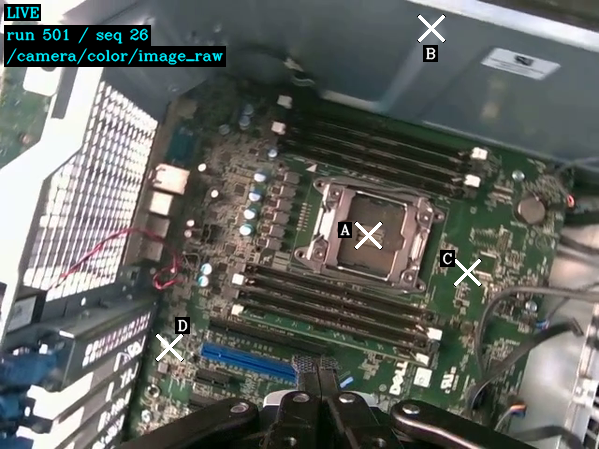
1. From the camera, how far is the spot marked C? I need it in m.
0.284 m
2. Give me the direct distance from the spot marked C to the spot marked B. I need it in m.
0.186 m
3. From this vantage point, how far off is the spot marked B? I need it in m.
0.165 m
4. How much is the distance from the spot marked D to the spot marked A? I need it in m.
0.177 m
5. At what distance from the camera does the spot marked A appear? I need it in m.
0.283 m
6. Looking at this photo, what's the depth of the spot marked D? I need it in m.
0.285 m
